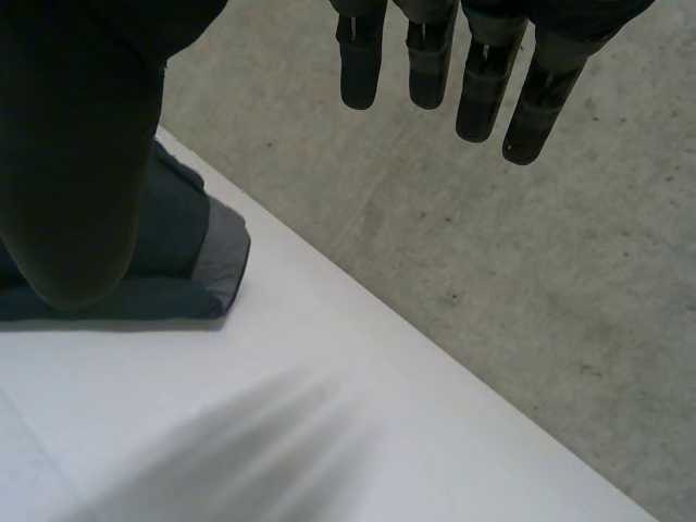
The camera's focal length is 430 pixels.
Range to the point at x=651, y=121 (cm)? 55.2
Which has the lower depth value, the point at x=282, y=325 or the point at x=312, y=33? point at x=282, y=325
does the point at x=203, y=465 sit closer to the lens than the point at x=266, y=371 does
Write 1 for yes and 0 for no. 1
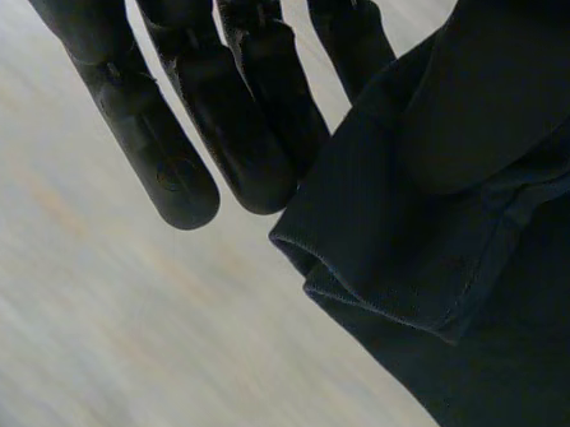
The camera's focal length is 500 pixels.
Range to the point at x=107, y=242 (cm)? 58.0
